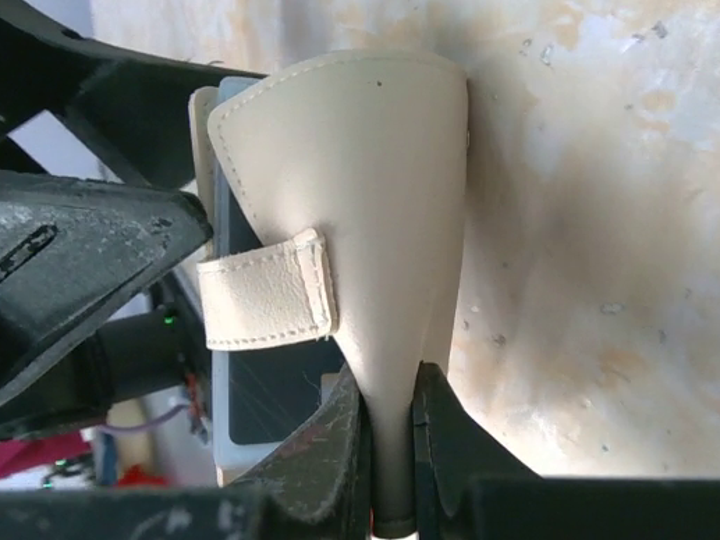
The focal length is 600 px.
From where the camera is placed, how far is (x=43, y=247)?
0.149 meters

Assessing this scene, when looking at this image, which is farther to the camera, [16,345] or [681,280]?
[16,345]

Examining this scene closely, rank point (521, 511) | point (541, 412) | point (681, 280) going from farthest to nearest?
point (541, 412) > point (681, 280) > point (521, 511)

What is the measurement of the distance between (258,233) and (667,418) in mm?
99

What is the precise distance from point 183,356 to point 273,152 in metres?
0.365

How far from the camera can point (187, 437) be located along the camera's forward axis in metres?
0.607

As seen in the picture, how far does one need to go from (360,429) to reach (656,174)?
0.249 feet

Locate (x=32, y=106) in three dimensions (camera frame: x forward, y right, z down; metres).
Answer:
(0.224, -0.114, -0.057)

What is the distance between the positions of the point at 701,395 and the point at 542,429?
0.170ft

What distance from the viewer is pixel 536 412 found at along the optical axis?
0.161 metres

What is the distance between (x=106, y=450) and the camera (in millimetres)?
777

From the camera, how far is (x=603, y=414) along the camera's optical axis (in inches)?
5.49

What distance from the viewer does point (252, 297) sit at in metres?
0.132

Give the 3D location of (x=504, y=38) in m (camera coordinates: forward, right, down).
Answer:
(0.143, 0.035, -0.056)

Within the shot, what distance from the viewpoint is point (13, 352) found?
0.544 feet

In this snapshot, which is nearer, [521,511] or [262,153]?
[521,511]

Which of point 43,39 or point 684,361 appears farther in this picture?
point 43,39

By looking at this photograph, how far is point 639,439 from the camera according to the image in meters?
0.131

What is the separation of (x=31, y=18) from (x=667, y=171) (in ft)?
0.703

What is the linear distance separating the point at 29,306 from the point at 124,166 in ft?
0.303

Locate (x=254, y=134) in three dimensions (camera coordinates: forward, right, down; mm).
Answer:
(137, -23, -30)

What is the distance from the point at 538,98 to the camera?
0.137m

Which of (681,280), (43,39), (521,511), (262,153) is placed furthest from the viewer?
(43,39)
